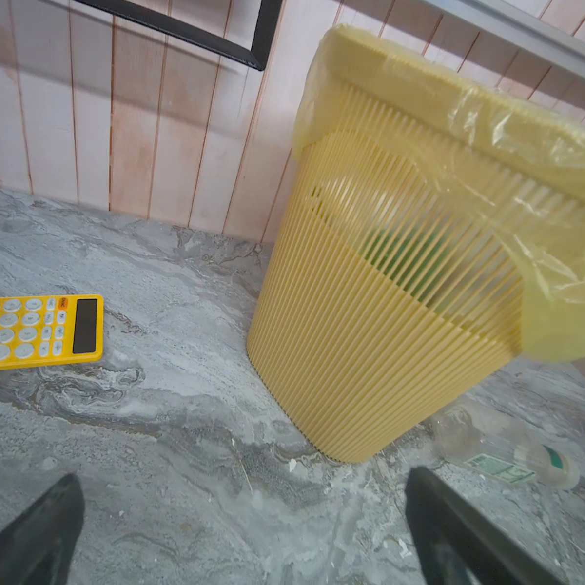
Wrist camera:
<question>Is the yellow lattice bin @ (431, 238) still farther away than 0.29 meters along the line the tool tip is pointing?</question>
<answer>nope</answer>
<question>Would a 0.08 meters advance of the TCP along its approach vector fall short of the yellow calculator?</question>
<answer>yep</answer>
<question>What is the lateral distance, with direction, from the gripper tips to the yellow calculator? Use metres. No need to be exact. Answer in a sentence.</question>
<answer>The lateral shift required before the jaws line up with the yellow calculator is 0.24 meters left.</answer>
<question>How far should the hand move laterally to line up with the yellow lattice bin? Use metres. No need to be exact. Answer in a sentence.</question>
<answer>I need to move sideways to line up with the yellow lattice bin, and the move is 0.11 meters right.</answer>
